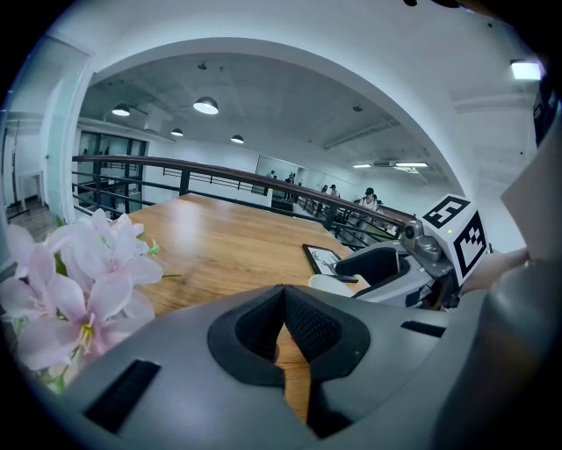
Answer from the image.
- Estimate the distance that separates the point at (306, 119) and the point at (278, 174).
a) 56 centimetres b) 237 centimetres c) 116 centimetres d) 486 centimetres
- b
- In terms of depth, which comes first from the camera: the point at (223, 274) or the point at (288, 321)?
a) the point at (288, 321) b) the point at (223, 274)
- a
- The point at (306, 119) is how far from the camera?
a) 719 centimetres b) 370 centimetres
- b
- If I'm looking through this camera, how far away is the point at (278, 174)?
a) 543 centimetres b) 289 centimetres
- a
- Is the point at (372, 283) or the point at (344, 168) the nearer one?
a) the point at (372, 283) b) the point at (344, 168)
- a
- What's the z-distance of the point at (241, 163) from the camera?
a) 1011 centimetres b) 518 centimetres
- b
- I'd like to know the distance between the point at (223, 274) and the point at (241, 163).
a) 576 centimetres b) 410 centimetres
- a
